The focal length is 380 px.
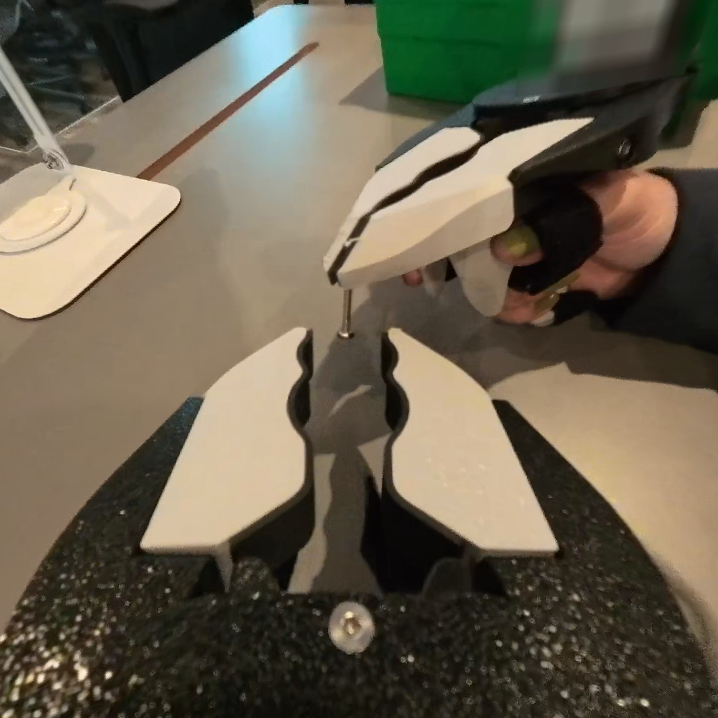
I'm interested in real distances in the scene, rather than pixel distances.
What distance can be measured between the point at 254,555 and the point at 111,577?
2.1 cm

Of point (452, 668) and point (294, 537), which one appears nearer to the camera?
point (452, 668)

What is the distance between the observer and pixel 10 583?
17.2cm

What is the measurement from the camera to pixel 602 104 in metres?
0.132

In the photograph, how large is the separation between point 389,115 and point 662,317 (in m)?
0.320

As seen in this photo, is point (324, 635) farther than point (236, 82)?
No

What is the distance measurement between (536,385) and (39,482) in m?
0.268

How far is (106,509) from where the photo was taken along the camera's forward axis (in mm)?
67

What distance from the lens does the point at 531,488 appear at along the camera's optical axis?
74 millimetres

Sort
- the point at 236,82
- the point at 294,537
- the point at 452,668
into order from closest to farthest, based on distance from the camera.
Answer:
1. the point at 452,668
2. the point at 294,537
3. the point at 236,82

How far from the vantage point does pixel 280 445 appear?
8.1 cm

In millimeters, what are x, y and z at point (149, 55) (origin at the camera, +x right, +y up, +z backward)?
(-493, 711, -887)

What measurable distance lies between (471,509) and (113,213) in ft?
1.276

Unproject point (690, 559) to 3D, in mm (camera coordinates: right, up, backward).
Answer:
(129, -78, -154)

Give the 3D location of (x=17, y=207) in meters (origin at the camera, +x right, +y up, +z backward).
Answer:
(-0.324, 0.143, -0.354)

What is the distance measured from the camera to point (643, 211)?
16.7cm

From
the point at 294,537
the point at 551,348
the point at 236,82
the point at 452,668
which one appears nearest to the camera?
the point at 452,668

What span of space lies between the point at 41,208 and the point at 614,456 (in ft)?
1.540

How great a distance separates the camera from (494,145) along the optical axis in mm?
135

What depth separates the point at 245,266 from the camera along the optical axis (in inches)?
11.09

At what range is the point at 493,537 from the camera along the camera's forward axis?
0.065m

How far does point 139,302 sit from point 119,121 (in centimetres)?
33.5
